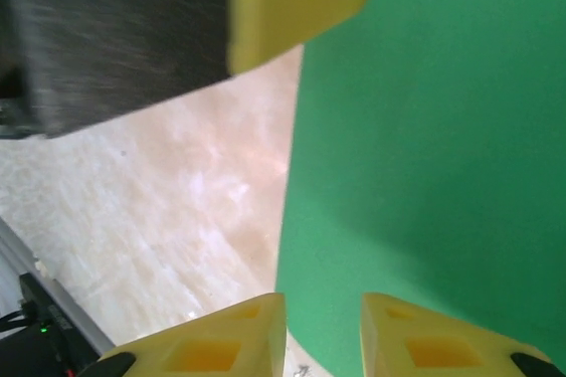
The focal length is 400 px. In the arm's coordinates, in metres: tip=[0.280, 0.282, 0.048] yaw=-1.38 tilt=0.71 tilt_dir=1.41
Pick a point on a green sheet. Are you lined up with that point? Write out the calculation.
Green sheet: pixel (465, 183)
Going straight down, the gripper lands at: (396, 257)
Error right in the image ≈ 0.019 m
Error up in the image ≈ 0.027 m
Image right, in the arm's axes = (cos(yaw), sin(yaw)) = (cos(-1.38), sin(-1.38)) = (0.190, -0.982)
Image up, in the arm's axes = (-sin(yaw), cos(yaw)) = (0.982, 0.190)
Move = error right × image right + error up × image up = 0.019 × (0.190, -0.982) + 0.027 × (0.982, 0.190) = (0.030, -0.014) m
New position = tip + move = (0.280, 0.282) + (0.030, -0.014) = (0.310, 0.268) m
Distance to move = √(0.030² + (-0.014)²) = 0.033 m
Lined up (within 0.02 m)? 0.033 ≥ 0.02, so no
